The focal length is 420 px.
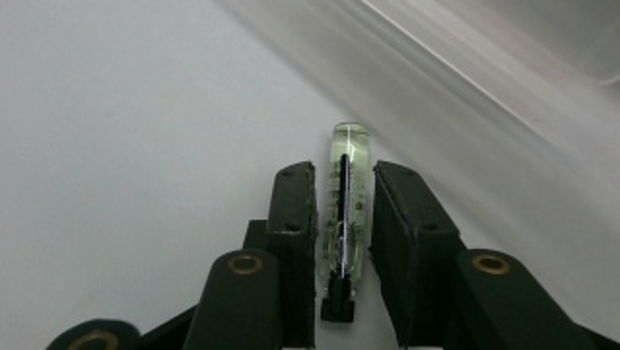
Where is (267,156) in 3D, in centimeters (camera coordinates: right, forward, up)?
(-1.2, 12.2, 0.5)

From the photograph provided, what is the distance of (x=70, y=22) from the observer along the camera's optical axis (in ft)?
0.46

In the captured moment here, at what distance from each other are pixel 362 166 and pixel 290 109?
0.130 feet

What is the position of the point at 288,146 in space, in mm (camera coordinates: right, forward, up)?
(-6, 123, 8)

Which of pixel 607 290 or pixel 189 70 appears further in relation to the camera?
pixel 189 70

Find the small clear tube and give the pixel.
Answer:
[346, 220]

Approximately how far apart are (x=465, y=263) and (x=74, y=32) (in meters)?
0.14

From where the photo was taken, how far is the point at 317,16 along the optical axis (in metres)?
0.14

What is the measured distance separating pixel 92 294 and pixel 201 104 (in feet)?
0.20

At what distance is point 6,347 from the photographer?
0.10 m

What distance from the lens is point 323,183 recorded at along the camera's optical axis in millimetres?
98

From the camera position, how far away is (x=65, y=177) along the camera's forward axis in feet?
0.39

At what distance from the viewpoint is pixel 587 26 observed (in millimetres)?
137

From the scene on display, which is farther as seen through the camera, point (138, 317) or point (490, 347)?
point (138, 317)

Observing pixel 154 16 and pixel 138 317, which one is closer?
pixel 138 317

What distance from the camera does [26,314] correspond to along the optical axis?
4.20 inches

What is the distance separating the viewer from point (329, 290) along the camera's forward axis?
3.61 inches

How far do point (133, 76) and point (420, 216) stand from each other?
0.329ft
